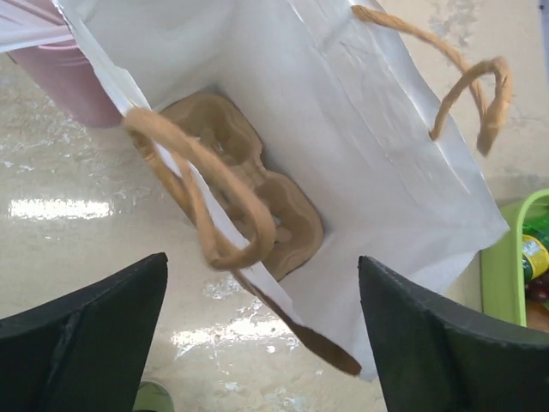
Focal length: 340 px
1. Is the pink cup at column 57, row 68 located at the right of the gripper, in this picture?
No.
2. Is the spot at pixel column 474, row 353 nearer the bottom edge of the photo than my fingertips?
Yes.
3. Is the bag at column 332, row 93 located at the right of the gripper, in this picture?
Yes.
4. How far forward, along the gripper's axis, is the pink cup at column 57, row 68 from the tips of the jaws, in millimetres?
154 mm.
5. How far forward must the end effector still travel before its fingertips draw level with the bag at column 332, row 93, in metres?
0.125 m.
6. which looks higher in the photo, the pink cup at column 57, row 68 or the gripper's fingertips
The pink cup at column 57, row 68.
